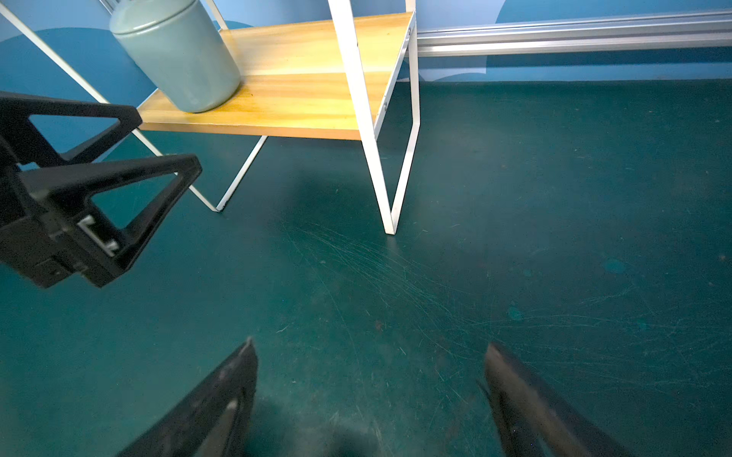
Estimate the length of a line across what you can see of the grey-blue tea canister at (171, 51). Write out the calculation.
Physical span ≈ 7.4 cm
Edges: (145, 73), (211, 21)
Apparent span = √((211 − 145)² + (73 − 21)²) = 84 px
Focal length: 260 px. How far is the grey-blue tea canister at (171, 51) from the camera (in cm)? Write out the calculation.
Distance from the camera = focal length × physical span / apparent span = 260 × 7.4 / 84 = 22.9 cm
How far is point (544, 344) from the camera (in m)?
0.25
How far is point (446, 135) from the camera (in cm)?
41.9
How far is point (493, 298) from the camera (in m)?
0.28
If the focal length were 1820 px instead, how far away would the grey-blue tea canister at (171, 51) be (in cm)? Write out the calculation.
Distance from the camera = focal length × physical span / apparent span = 1820 × 7.4 / 84 = 160.3 cm
